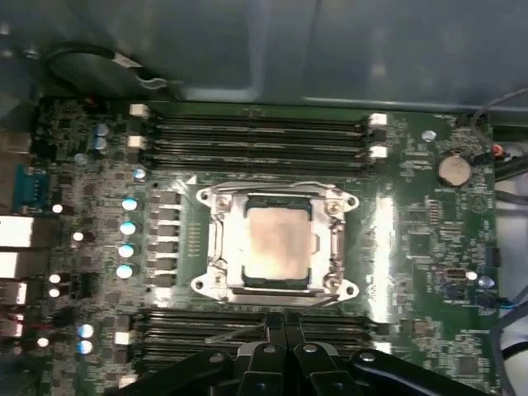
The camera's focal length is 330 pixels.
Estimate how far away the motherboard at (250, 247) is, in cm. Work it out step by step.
Real size ≈ 28.3 cm
Edge pixels: (40, 247), (496, 247)
Size in pixels = 496 - 40 = 456 px
Depth = focal length · real size / size in pixels = 330 · 28.3 / 456 = 20.5 cm
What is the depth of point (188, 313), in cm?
20.1
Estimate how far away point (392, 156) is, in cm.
21.5
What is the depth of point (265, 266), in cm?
19.8
